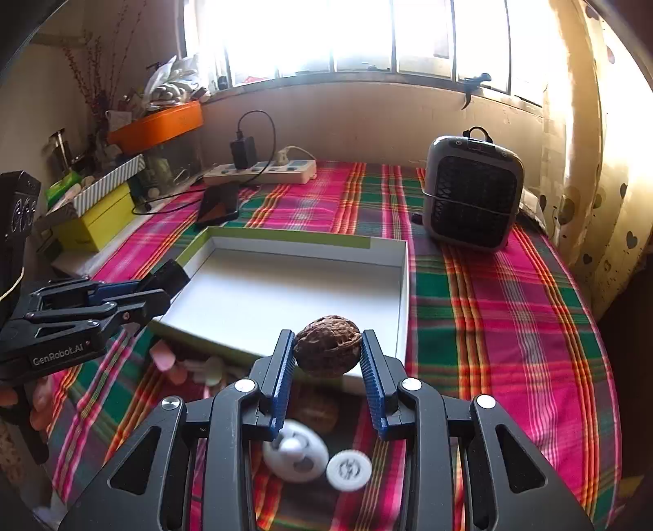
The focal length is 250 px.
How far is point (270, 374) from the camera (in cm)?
8.1
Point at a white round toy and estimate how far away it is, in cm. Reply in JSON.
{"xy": [296, 454], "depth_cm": 12.1}
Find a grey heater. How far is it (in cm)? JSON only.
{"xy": [474, 196], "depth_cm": 23.0}
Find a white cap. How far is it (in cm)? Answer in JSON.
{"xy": [349, 470], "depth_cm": 11.3}
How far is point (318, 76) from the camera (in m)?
0.444
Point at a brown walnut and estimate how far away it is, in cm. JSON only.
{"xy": [327, 345], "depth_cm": 10.1}
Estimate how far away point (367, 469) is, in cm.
11.3
